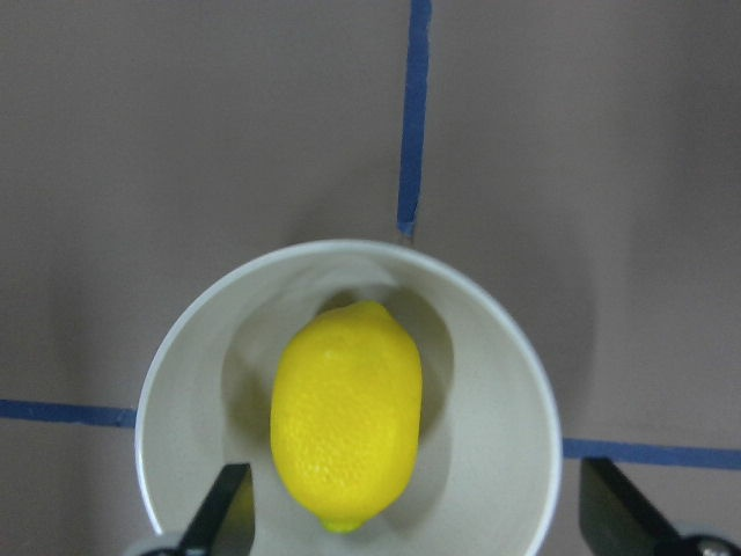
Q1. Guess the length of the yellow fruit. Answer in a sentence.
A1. The length of the yellow fruit is about 9.2 cm.

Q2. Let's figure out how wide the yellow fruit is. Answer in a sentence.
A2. The yellow fruit measures 5.9 cm across.

